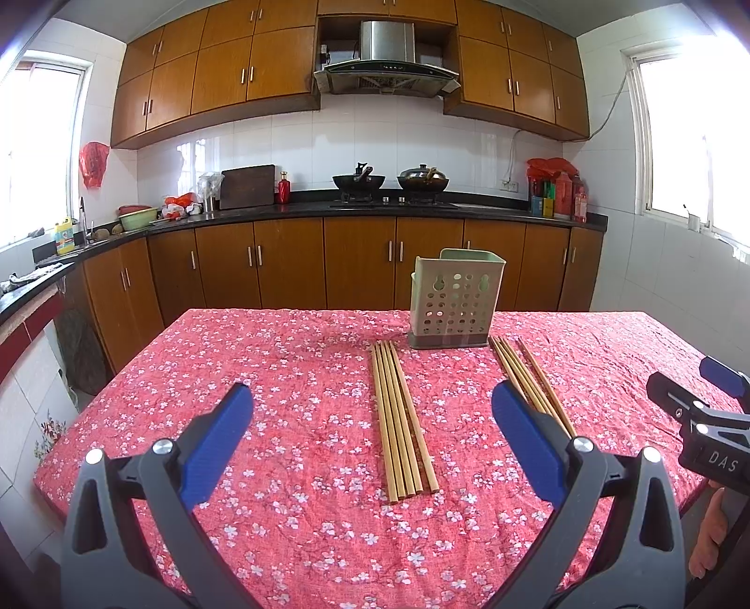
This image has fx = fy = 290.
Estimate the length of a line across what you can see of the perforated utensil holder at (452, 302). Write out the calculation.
Real size ≈ 15.9 cm
Edge pixels: (454, 348), (459, 248)
Size in pixels = √((459 − 454)² + (348 − 248)²) = 100 px
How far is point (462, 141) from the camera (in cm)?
182.5
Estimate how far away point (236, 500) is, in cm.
18.9
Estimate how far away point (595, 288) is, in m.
1.718
